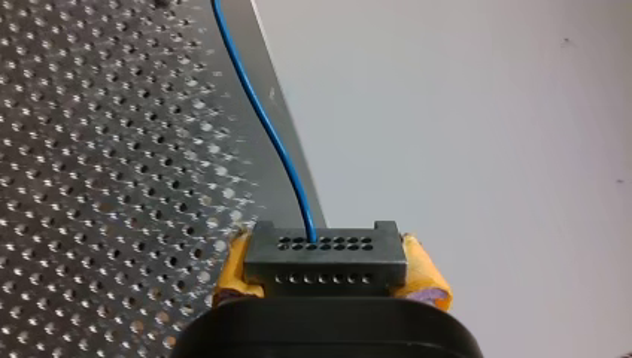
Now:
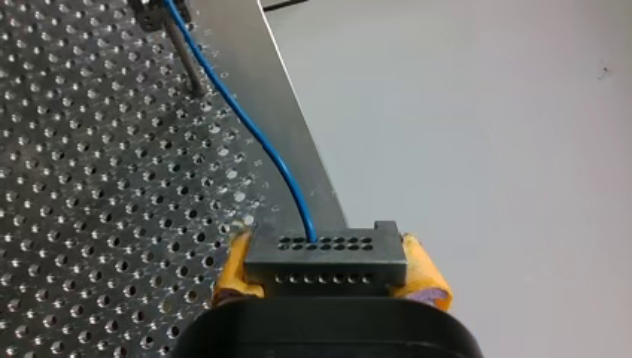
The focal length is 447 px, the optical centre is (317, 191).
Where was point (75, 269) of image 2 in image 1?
[40, 159]
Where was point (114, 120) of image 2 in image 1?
[81, 22]
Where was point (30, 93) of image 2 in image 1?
out of view
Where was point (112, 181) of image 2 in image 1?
[78, 79]
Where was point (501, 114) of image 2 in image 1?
[462, 71]
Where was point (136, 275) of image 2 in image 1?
[98, 168]
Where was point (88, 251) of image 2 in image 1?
[53, 144]
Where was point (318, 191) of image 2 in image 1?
[274, 106]
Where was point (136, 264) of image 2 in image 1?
[99, 159]
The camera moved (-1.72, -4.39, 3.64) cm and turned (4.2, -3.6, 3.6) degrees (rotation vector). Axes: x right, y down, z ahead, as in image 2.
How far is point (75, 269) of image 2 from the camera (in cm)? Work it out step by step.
Same point in image 1: (40, 159)
Lens distortion: small
Corrected for the turn = (40, 159) rotated by (-4.2, 3.6, -3.6) degrees = (77, 208)
Disparity in y = 208 - 269 = -61 px
Pixels from centre = 208 - 191 = 17 px
Depth = (focal length · move down - pixels from centre · move ahead) / disparity = (447 · (-4.39) - 17 · 3.64) / (-61) = (-1962.33 - 61.88) / (-61) = -2024.21 / (-61) = 33.2 cm
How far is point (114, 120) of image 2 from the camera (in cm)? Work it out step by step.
Same point in image 1: (81, 22)
Lens distortion: small
Corrected for the turn = (81, 22) rotated by (-4.2, 3.6, -3.6) degrees = (112, 76)
Disparity in y = 76 - 120 = -44 px
Pixels from centre = 76 - 191 = -115 px
Depth = (focal length · move down - pixels from centre · move ahead) / disparity = (447 · (-4.39) - (-115) · 3.64) / (-44) = (-1962.33 - (-418.6)) / (-44) = -1543.73 / (-44) = 35.1 cm
